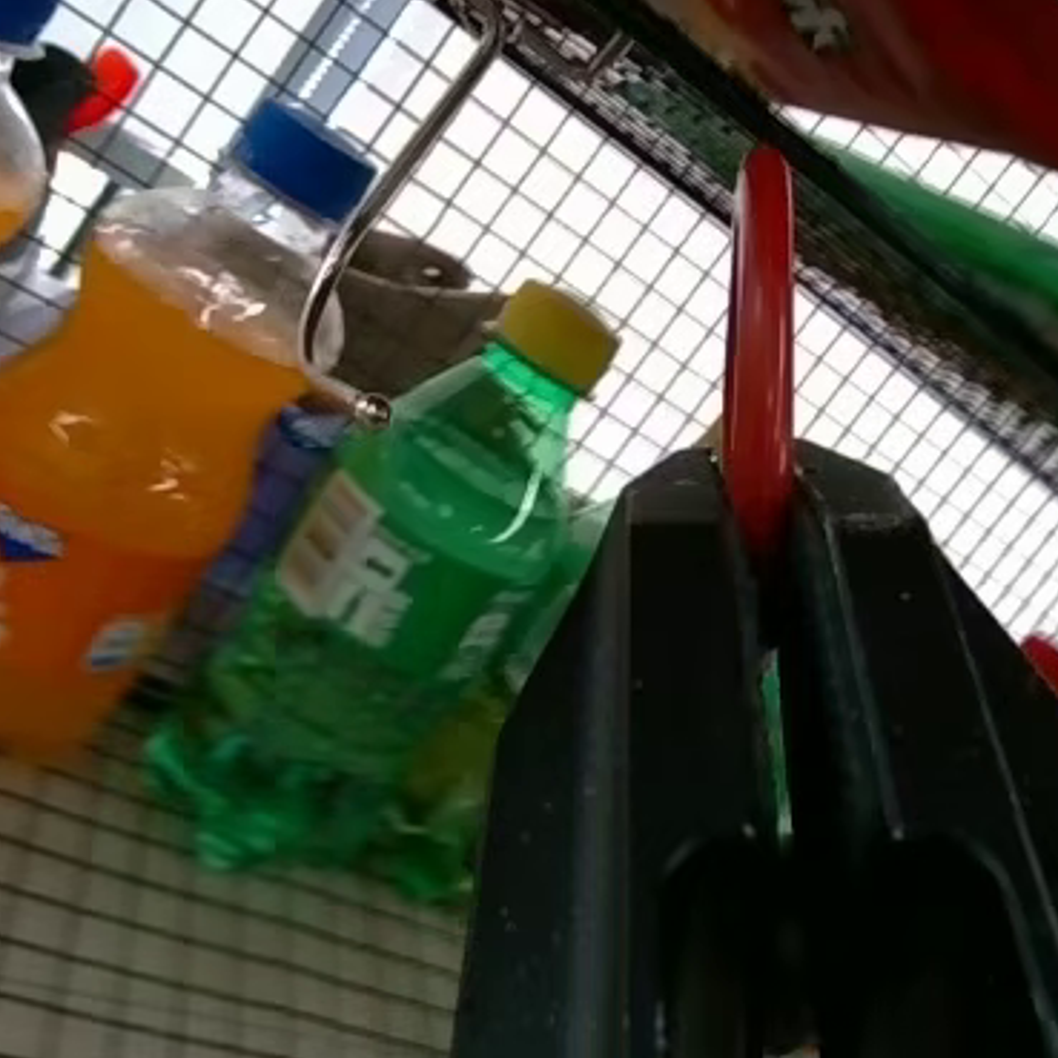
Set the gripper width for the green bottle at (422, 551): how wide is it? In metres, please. 0.061m
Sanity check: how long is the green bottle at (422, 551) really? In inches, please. 7.0in
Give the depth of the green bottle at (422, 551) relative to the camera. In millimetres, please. 281mm
